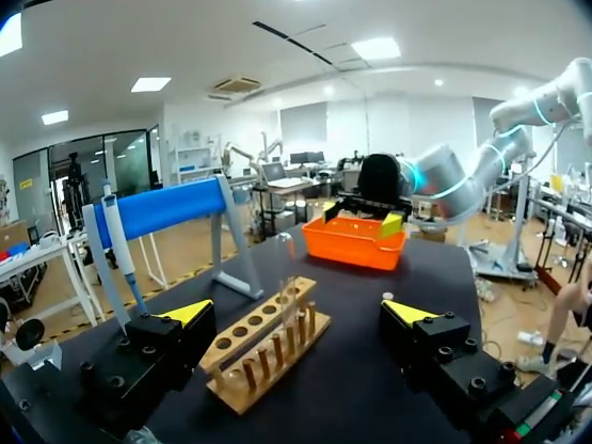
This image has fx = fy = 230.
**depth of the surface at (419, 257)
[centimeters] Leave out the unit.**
60.5

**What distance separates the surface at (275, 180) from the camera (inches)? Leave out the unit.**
100.3

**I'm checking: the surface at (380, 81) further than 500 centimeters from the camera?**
No

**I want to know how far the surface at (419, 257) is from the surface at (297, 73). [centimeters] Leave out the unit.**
398.4

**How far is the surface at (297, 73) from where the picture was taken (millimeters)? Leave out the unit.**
3439

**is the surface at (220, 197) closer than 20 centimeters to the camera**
No

